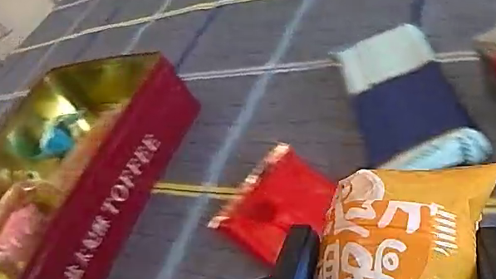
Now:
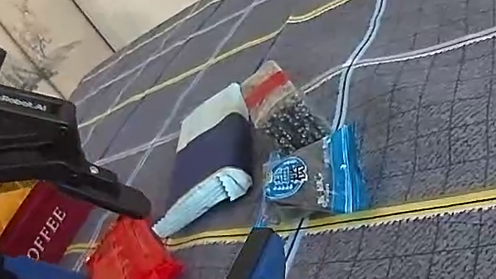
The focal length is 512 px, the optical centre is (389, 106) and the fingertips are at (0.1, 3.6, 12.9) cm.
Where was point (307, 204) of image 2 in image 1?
out of view
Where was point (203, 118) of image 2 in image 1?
[380, 58]
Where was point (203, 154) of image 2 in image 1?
[417, 105]
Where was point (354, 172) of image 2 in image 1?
out of view
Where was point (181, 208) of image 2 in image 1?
[410, 166]
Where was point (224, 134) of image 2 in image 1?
[434, 86]
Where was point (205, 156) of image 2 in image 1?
[417, 107]
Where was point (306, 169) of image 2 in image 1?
out of view
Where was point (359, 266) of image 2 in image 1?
out of view
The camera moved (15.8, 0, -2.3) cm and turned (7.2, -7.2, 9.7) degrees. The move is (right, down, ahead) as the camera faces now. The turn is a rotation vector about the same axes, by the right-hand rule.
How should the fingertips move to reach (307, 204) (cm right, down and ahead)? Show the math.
Match in image 1: out of view, so can't triangulate
Estimated depth ≈ 20.5 cm
Right of the camera = (x - centre x) × depth / focal length = (307 - 389) × 20.5 / 512 = -3.3 cm
Down from the camera = (y - centre y) × depth / focal length = (204 - 106) × 20.5 / 512 = 3.9 cm
Offset = (right, down, depth) - fingertips = (-3.3, 3.9, 20.5) - (0.1, 3.6, 12.9) = (-3.4, 0.3, 7.6) cm
Between the fingers? no
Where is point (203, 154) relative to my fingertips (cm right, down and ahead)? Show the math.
Match in image 1: (417, 105)
Lens distortion: small
With the camera's turn undone = (417, 105) rotated by (-7.2, 7.2, -9.7) degrees = (487, 160)
Parallax in x = 487 - 203 = 284 px
Pixels from centre = 487 - 389 = 98 px
Depth = (focal length × move right - pixels from centre × move ahead) / parallax = (512 × 15.8 - 98 × (-2.3)) / 284 = (8089.6 - (-225.4)) / 284 = 8315 / 284 = 29.3 cm
Right of the camera ≈ -11.2 cm
Down from the camera ≈ 2.8 cm
Offset = (right, down, depth) - fingertips = (-11.2, 2.8, 29.3) - (0.1, 3.6, 12.9) = (-11.3, -0.8, 16.4) cm
Between the fingers? no
